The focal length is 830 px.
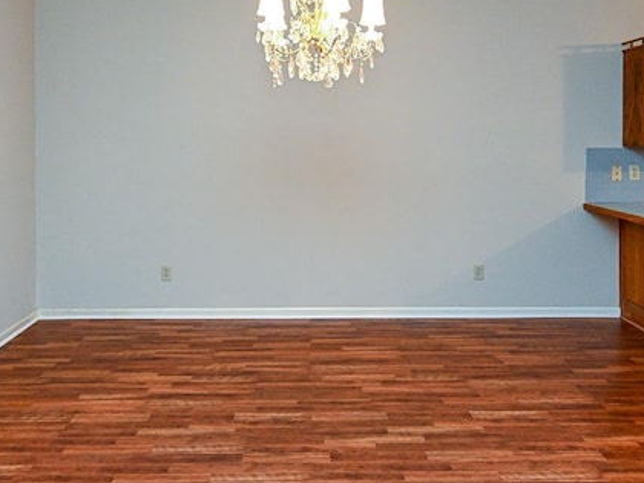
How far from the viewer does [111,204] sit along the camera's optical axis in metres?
5.80

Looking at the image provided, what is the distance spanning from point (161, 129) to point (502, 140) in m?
2.36

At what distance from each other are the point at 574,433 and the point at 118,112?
3733 mm

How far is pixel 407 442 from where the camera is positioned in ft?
11.2

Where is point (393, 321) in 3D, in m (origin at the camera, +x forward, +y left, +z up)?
(5.76, -0.50, -0.55)

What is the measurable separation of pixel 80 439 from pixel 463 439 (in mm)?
1597

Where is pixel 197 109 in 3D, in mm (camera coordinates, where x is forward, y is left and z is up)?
(5733, 862, 911)

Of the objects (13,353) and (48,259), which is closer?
(13,353)

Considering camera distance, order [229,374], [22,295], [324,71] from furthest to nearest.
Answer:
[22,295]
[229,374]
[324,71]

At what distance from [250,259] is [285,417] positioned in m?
2.22

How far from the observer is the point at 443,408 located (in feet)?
12.7

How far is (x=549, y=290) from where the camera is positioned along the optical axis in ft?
19.2

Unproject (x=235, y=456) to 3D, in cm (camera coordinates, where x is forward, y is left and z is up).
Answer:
(329, 34, -85)

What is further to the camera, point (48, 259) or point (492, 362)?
point (48, 259)

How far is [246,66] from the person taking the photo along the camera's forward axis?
5.70m

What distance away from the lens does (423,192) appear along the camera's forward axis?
19.0 ft

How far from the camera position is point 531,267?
584cm

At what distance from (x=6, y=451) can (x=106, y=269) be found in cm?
258

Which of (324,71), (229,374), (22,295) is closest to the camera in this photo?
(324,71)

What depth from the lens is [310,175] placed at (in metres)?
5.78

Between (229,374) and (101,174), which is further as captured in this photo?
(101,174)

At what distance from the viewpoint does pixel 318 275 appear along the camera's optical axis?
5.84m

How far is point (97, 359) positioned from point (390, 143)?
95.2 inches
